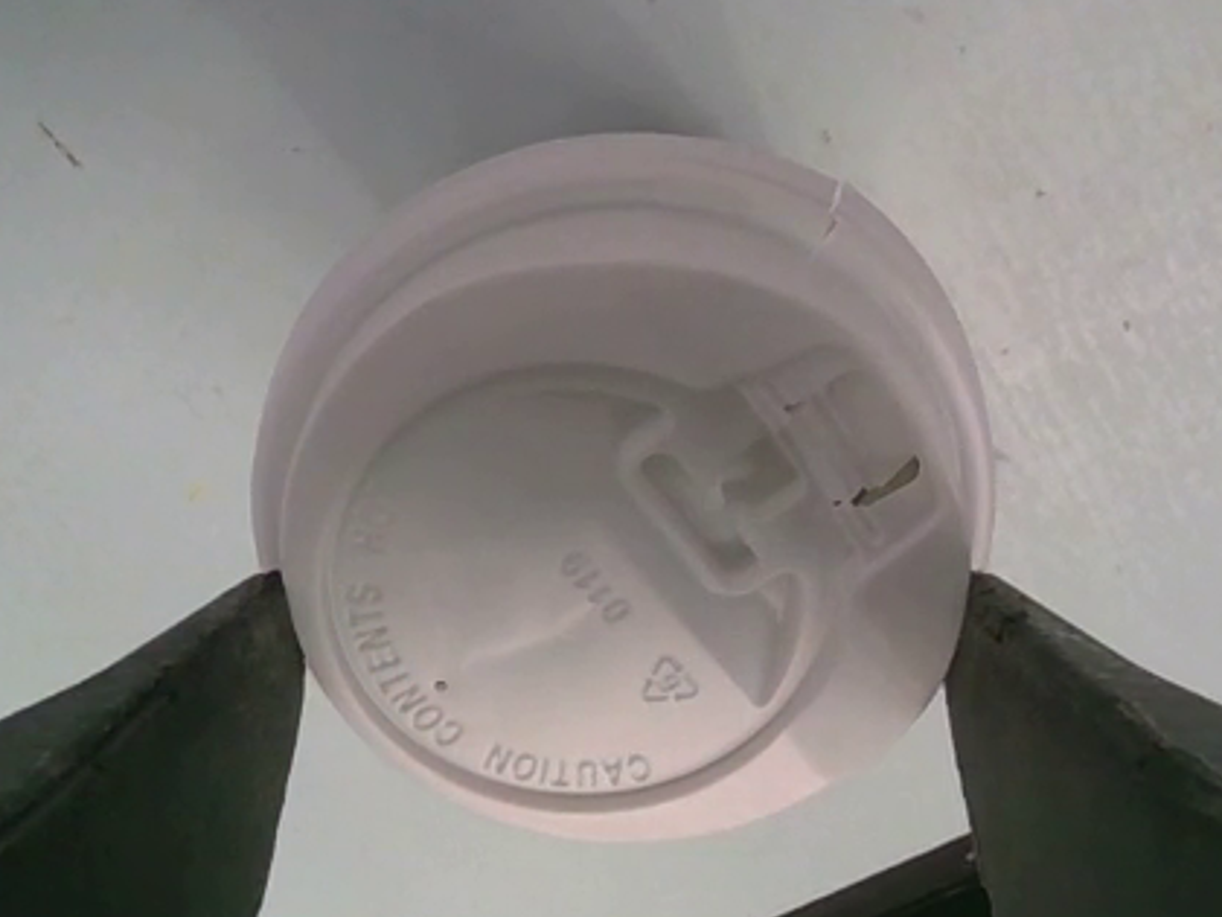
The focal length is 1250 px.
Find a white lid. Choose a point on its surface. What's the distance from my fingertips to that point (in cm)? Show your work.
Where the fingertips would meet: pixel (624, 602), depth ≈ 14.9 cm
White lid: pixel (627, 446), depth ≈ 13.6 cm
Forward = object depth − fingertip depth = 13.6 − 14.9 = -1.3 cm
Right of the fingertips ≈ 0.0 cm
Down from the fingertips ≈ -1.8 cm
Total distance = √(forward² + right² + down²) = √((-1.3)² + 0.0² + (-1.8)²) = 2.2 cm
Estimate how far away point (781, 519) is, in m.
0.140
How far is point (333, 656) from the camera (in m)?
0.146
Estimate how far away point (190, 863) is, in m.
0.110
